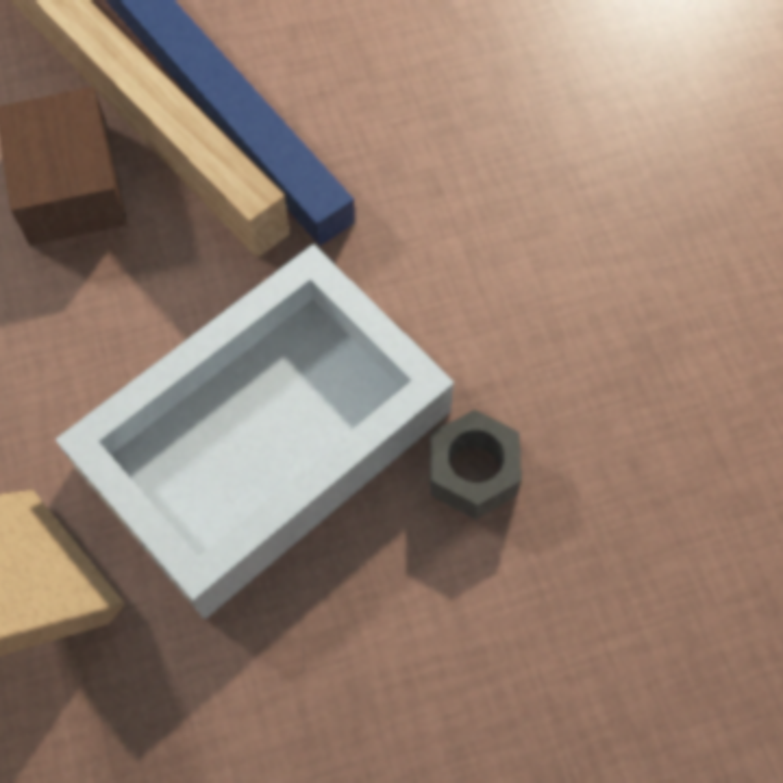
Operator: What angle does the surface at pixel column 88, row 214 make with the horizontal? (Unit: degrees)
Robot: 90
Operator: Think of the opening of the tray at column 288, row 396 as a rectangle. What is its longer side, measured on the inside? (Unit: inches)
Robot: 3
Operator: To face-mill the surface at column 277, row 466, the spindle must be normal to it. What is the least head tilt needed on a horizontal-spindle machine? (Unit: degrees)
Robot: 90
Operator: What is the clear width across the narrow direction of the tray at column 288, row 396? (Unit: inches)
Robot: 2
